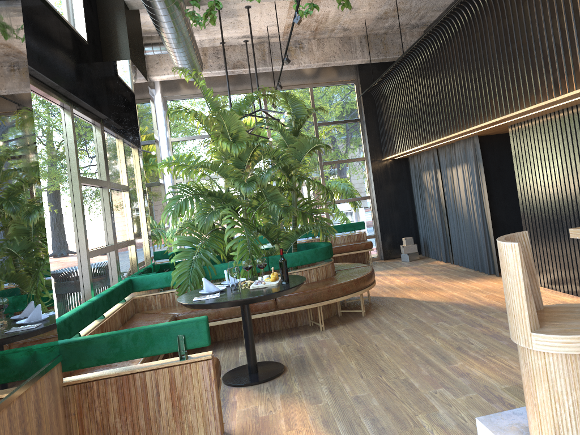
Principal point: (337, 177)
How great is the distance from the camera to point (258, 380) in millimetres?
4104

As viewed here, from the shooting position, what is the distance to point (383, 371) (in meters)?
3.99

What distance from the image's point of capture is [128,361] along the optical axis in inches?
139

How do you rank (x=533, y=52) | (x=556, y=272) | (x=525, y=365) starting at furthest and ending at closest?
(x=556, y=272) > (x=533, y=52) > (x=525, y=365)

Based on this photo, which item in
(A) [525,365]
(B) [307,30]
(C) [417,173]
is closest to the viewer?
(A) [525,365]

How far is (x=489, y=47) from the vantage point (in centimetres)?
572

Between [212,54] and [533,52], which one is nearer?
[533,52]

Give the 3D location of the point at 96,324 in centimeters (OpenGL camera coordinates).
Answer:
(-202, -123, -420)

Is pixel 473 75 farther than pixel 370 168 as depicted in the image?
No

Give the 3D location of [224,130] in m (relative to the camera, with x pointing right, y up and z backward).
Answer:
(-1.45, 0.59, -6.38)

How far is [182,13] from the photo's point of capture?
5.40m

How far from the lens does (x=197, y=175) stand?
990cm

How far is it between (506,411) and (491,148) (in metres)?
5.19

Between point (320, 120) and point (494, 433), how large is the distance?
27.3 feet

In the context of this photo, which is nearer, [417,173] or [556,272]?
[556,272]

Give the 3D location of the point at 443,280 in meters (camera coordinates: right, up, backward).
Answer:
(1.55, -1.51, -7.38)

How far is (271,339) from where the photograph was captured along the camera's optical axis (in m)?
5.38

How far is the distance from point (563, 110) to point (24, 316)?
199 inches

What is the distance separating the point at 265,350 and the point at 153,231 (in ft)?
6.38

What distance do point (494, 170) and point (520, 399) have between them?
4.66 metres

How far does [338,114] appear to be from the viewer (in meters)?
10.5

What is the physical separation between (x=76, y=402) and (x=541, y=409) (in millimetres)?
2361

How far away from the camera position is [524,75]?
5.11 m
